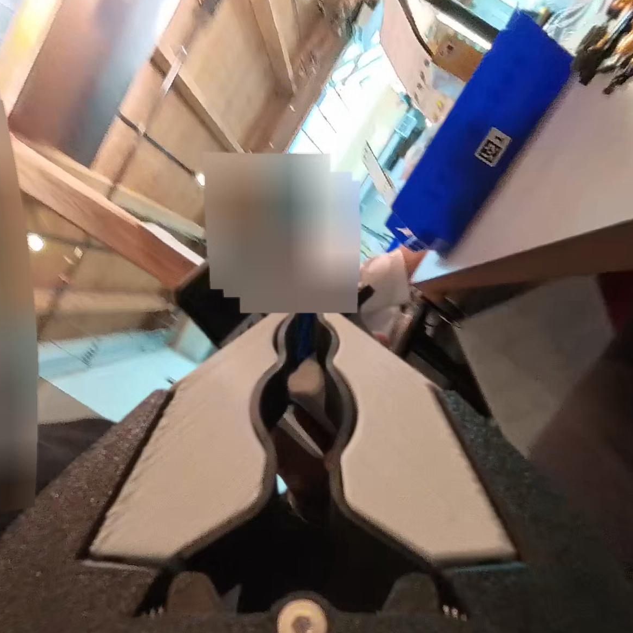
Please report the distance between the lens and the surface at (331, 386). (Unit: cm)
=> 10.4
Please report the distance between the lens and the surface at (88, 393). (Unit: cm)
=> 418.7
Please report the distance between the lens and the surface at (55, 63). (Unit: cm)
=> 239.9
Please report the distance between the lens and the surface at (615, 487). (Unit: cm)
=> 27.3
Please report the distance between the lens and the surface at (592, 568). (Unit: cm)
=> 6.0
